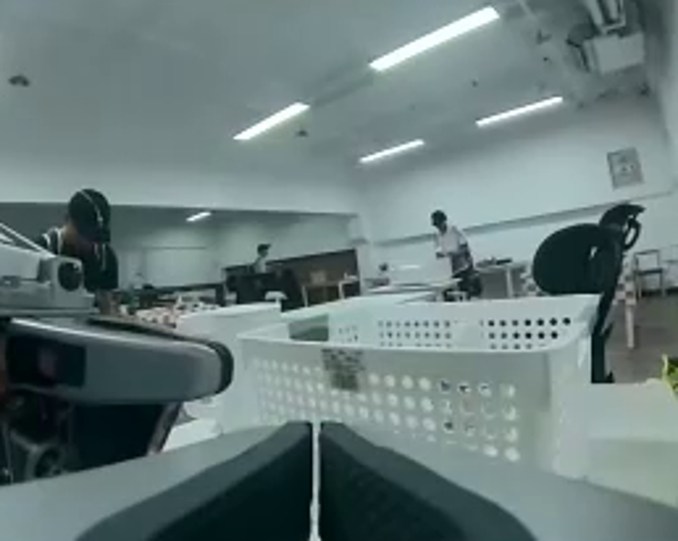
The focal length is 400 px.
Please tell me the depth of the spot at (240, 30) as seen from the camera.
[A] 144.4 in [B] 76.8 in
[A]
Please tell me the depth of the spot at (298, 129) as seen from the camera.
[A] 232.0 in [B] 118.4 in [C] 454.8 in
[A]
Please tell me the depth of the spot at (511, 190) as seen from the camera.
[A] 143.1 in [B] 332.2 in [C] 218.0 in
[C]
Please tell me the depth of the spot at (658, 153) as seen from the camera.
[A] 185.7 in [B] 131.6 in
[A]
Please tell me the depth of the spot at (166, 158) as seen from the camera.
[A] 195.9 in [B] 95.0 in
[A]
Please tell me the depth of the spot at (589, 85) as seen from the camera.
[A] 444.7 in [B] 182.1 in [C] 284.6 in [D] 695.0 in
[B]
